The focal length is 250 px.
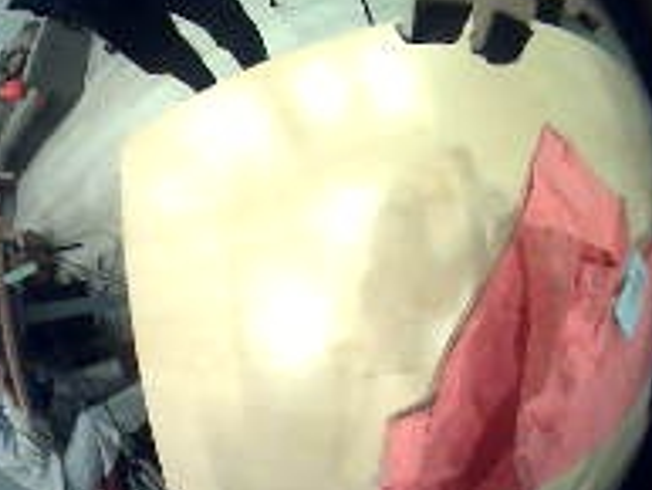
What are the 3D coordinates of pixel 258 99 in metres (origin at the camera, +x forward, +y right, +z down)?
(0.260, -0.065, -0.167)

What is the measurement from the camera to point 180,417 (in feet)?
0.865

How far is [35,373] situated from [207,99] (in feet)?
6.265

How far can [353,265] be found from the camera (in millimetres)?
238

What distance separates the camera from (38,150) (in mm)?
1591

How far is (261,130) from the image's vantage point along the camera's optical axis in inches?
10.17

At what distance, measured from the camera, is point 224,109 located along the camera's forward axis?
0.878 ft

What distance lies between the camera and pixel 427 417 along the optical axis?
0.665 feet

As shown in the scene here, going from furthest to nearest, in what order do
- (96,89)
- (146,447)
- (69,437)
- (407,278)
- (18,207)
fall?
1. (18,207)
2. (96,89)
3. (146,447)
4. (69,437)
5. (407,278)

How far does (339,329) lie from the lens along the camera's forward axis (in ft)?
0.779

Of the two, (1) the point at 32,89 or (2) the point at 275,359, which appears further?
(1) the point at 32,89

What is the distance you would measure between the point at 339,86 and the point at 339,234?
15.2 centimetres

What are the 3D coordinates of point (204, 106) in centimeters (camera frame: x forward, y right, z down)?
(27.3, -14.0, -18.2)

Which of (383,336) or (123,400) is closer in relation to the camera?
(383,336)

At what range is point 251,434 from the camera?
0.807ft

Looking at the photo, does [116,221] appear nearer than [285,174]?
No

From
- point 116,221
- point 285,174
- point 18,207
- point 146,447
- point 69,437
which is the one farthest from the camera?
point 18,207

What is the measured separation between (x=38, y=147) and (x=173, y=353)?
3576 mm

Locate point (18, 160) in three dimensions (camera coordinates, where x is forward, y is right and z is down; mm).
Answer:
(1473, -3611, -1226)

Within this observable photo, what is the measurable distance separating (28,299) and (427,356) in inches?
82.05

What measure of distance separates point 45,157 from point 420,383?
350.7cm

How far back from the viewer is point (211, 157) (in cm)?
26.8

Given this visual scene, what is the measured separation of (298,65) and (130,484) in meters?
1.647
